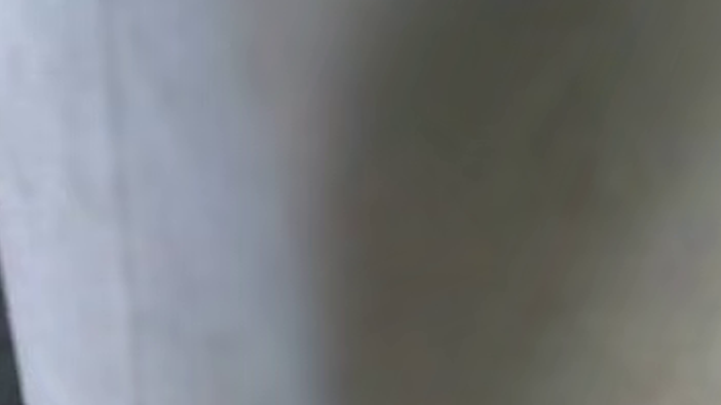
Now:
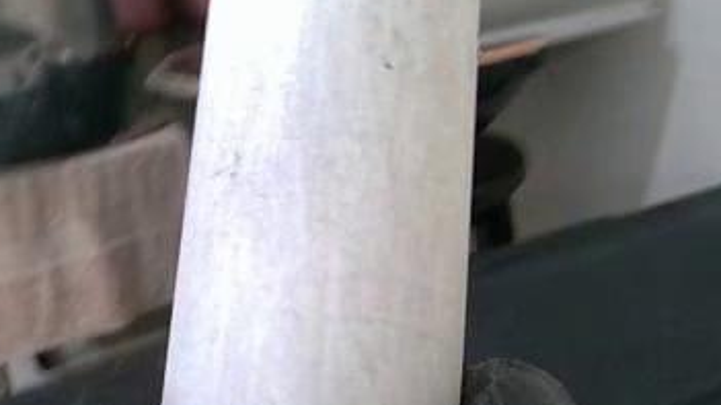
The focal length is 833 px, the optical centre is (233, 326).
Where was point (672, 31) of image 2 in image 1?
out of view
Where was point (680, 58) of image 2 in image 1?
out of view
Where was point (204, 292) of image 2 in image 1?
moved
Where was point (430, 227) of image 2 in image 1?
moved
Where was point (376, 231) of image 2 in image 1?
moved
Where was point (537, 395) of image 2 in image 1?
on the gripper
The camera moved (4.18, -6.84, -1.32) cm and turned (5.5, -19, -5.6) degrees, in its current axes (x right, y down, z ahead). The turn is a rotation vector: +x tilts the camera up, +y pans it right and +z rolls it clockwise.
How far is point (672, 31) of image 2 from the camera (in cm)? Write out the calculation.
Same point in image 1: out of view, so can't triangulate
Depth ≈ 62.0 cm
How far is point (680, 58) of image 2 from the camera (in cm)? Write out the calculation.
Same point in image 1: out of view, so can't triangulate
Depth ≈ 61.9 cm
